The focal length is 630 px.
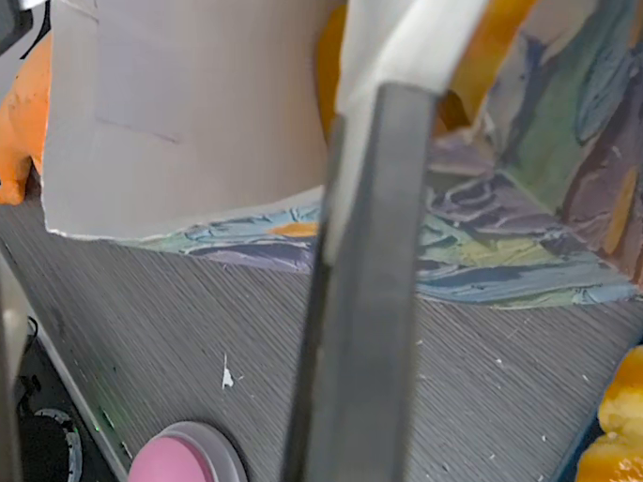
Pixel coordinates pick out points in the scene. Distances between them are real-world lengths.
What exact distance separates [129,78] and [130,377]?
0.332 m

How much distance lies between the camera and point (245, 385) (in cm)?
43.6

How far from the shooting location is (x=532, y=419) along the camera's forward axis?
36.1cm

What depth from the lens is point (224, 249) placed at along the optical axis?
0.210m

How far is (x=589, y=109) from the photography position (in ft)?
0.490

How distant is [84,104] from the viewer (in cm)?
17.8

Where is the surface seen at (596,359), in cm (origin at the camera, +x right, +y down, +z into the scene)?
(12.0, 4.7, 35.3)

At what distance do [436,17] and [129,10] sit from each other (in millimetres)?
165

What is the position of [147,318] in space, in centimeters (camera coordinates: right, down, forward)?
(-13.5, 5.5, 48.0)

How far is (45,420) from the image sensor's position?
48.0 centimetres

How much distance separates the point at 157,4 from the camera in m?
0.213

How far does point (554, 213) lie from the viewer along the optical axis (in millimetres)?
160

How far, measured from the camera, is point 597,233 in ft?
0.650

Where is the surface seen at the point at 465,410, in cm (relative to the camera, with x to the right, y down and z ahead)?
(6.7, 7.8, 37.6)
